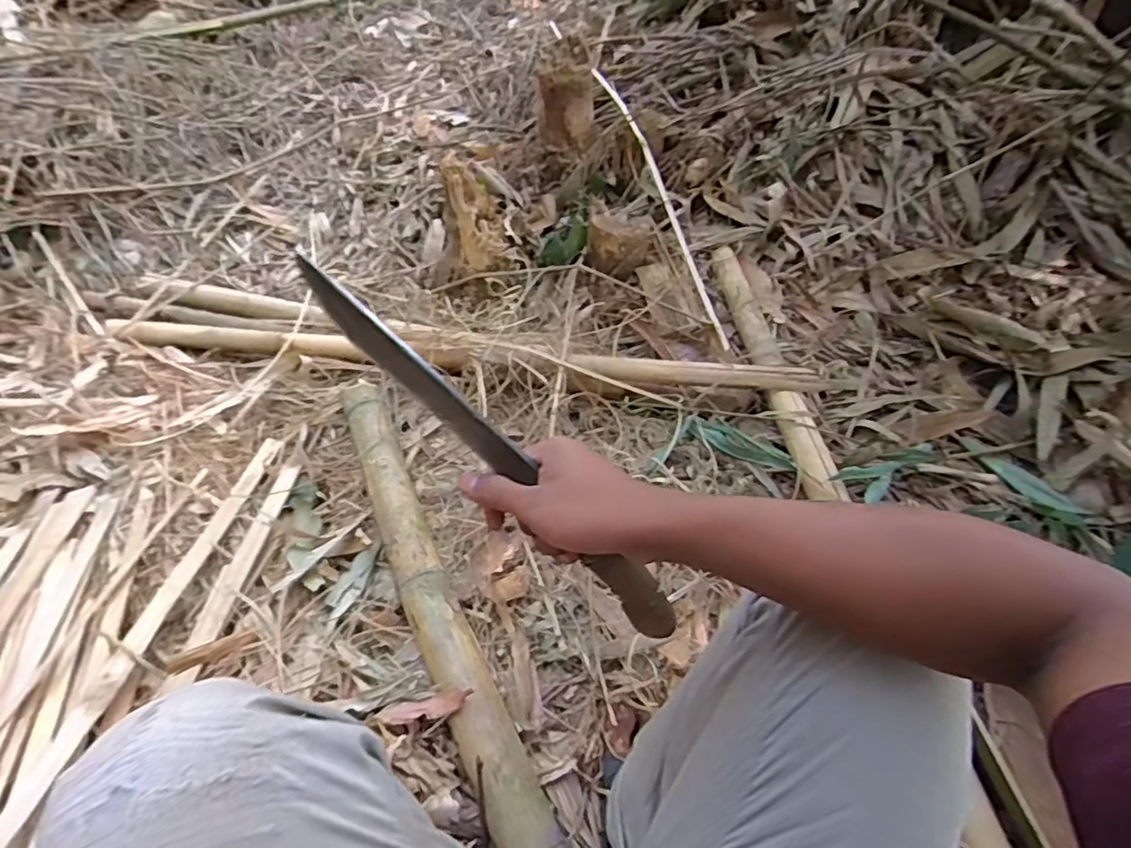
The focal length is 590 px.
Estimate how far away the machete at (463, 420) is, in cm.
39.4
